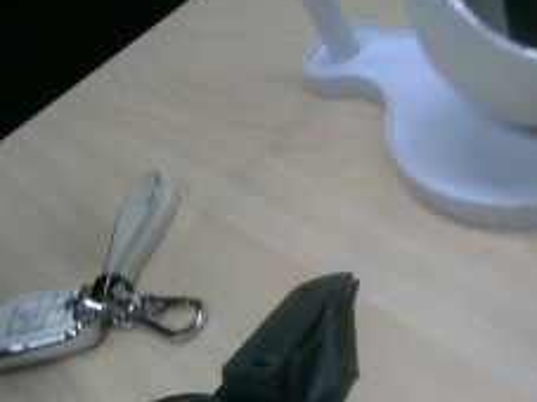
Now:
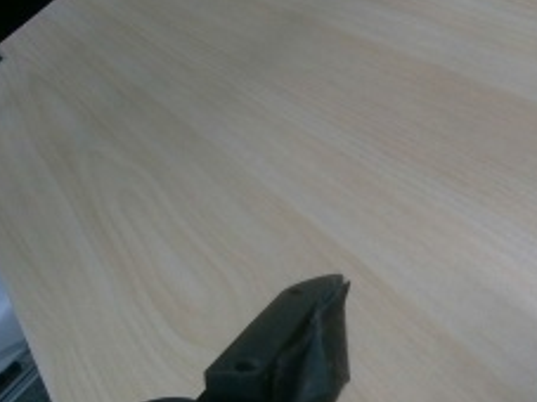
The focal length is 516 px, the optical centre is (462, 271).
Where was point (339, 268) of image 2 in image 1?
out of view
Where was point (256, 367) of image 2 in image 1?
on the gripper
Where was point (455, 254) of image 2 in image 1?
out of view
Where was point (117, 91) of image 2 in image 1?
[27, 276]
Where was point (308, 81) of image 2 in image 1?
[212, 281]
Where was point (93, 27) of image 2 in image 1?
[7, 202]
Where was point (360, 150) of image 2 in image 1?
hidden
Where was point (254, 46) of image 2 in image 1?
[164, 238]
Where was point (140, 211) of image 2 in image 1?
out of view
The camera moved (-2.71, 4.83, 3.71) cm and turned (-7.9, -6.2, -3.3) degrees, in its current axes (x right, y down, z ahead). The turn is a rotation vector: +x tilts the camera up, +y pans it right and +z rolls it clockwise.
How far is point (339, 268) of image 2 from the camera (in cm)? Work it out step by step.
In image 1: out of view, so can't triangulate
Depth by eye ≈ 17.4 cm
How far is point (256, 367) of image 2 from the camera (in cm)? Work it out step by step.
In image 1: it moves with the camera, so can't triangulate
Depth by eye ≈ 6.5 cm
